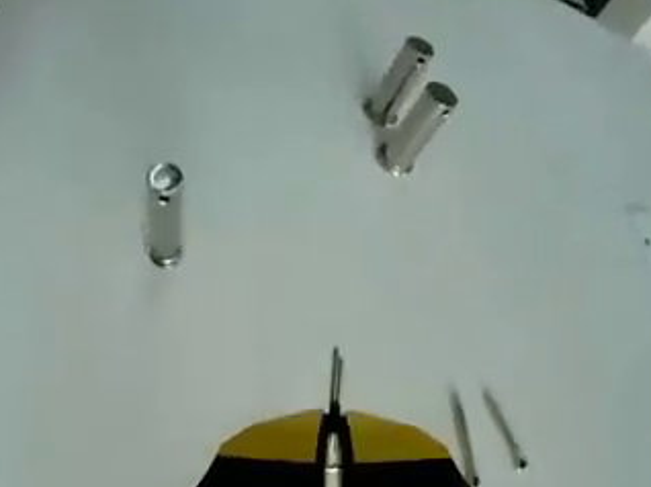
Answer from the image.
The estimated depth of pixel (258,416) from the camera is 0.181 metres.
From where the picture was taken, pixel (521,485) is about 0.201 metres away.
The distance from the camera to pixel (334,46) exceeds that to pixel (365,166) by 0.049 metres.
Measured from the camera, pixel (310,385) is 0.195 metres away.
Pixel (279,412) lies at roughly 0.185 metres from the camera.
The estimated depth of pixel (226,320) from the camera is 0.196 metres.
